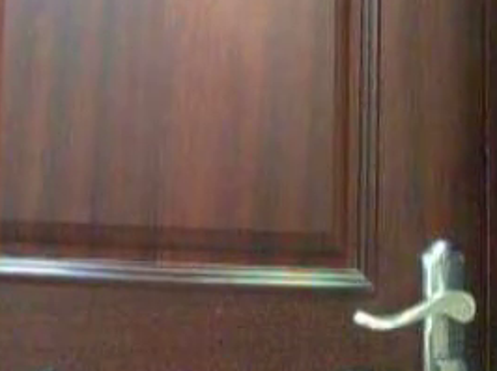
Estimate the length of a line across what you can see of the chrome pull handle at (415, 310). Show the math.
Physical span ≈ 11.8 cm
Opposite edges: (353, 318), (476, 304)
Span in the image = √((476 − 353)² + (318 − 304)²) = 124 px
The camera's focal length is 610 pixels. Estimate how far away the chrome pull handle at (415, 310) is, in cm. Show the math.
Distance = focal length × physical span ÷ span in the image = 610 × 11.8 ÷ 124 = 58.0 cm
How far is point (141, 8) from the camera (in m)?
0.642
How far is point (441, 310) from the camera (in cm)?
58.0
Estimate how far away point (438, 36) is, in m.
0.636
